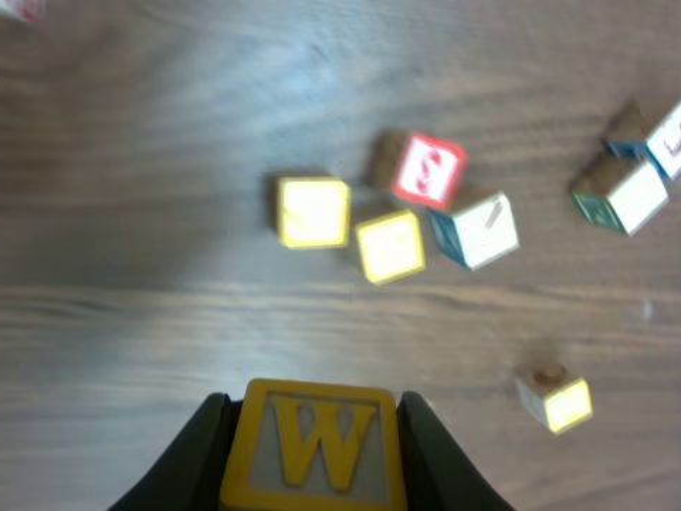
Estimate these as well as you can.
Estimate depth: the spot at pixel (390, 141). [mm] The estimated depth of the spot at pixel (390, 141) from the camera is 242 millimeters.
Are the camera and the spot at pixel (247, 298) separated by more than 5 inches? Yes
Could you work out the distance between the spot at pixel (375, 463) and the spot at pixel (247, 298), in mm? The distance from the spot at pixel (375, 463) to the spot at pixel (247, 298) is 178 millimeters.
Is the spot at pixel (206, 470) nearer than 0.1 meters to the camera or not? Yes
